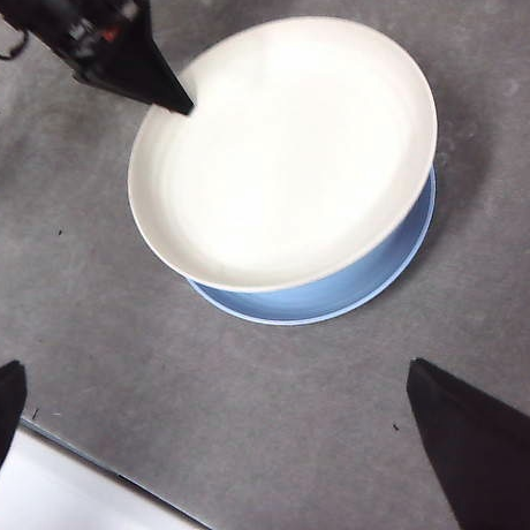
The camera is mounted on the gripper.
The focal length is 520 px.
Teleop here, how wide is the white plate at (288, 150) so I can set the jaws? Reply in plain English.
Best guess: 8.0in.

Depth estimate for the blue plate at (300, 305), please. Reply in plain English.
14.4in, roughly.

